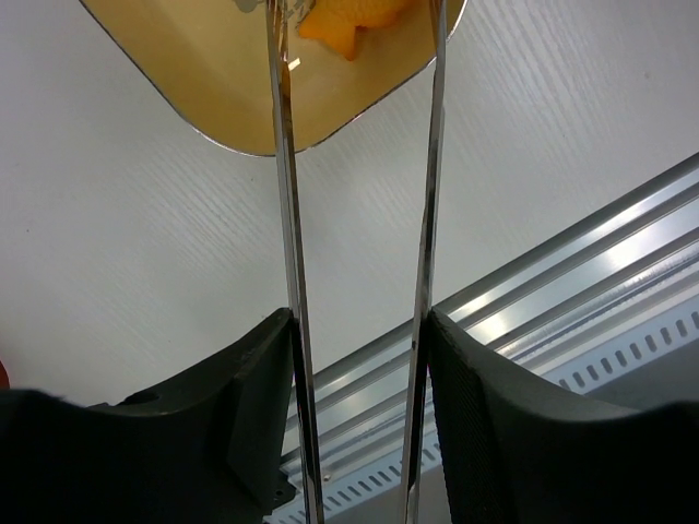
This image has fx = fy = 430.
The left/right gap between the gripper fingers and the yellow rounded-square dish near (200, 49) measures 75 mm left.
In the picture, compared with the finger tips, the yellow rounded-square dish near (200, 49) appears higher.
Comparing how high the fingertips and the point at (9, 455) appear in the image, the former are higher.
